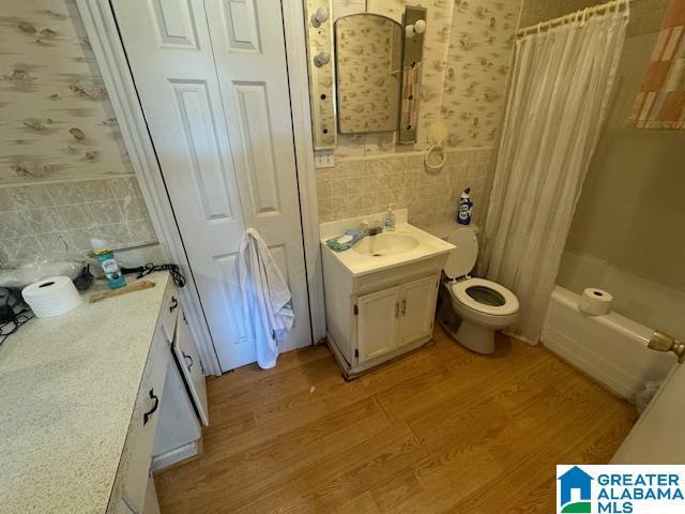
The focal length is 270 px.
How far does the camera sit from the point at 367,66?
1379 millimetres

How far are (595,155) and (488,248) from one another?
0.94 meters

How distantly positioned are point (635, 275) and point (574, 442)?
1268 mm

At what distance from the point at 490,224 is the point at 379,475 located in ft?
5.73

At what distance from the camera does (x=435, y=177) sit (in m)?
1.83

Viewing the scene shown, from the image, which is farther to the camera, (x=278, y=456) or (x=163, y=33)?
(x=278, y=456)

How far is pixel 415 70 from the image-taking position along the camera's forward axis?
1.47 metres

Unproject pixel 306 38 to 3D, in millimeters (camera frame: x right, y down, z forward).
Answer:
(-163, -994, 1214)

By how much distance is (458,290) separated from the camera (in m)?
1.78

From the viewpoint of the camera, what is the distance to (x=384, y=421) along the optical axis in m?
1.38

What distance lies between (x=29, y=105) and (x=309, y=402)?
171 centimetres

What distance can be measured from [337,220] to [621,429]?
1.76 metres

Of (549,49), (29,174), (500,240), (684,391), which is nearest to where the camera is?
(684,391)

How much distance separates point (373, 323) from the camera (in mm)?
1485

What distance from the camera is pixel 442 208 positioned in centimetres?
196

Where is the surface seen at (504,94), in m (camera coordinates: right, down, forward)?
(1.11, -1.11, 1.83)

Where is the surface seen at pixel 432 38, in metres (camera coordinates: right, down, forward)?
(0.49, -1.20, 1.46)

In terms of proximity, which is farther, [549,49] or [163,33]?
[549,49]

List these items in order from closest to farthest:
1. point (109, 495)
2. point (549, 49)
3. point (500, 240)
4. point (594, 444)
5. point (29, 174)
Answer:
point (109, 495) → point (29, 174) → point (594, 444) → point (549, 49) → point (500, 240)

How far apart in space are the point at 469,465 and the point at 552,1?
2731 millimetres

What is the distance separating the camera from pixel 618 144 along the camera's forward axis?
178cm

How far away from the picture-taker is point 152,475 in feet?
3.81

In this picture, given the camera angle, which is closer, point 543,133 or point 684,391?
point 684,391
